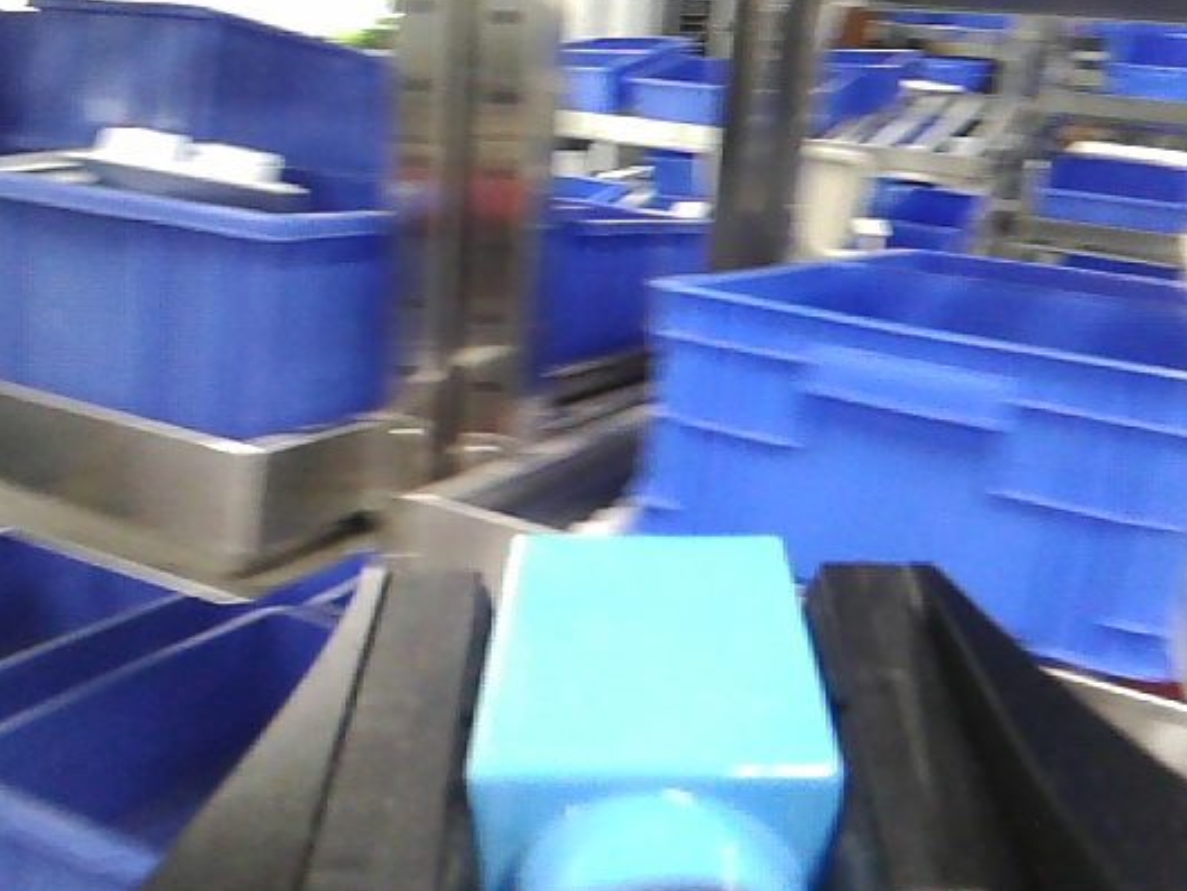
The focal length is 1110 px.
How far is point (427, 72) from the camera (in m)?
0.709
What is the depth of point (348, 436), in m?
0.765
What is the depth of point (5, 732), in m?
0.936
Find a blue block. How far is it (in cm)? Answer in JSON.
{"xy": [656, 752], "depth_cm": 8.8}
